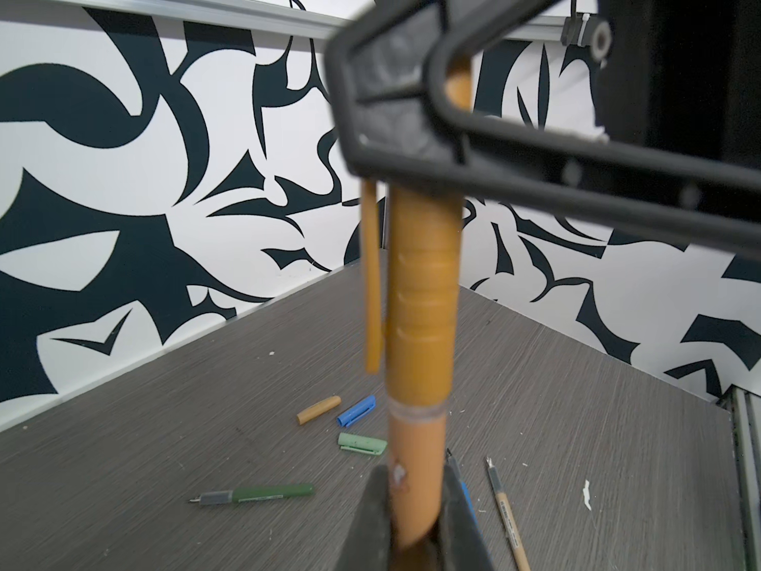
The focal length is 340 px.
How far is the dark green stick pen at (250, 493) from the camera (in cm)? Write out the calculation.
Actual span ≈ 12.2 cm
Edge pixels: (189, 499), (313, 488)
Span in the image = √((313 − 189)² + (499 − 488)²) = 124 px
Distance from the camera = focal length × actual span / span in the image = 340 × 12.2 / 124 = 33.5 cm
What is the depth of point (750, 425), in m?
0.506
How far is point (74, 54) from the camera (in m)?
0.356
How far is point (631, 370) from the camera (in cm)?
58.0
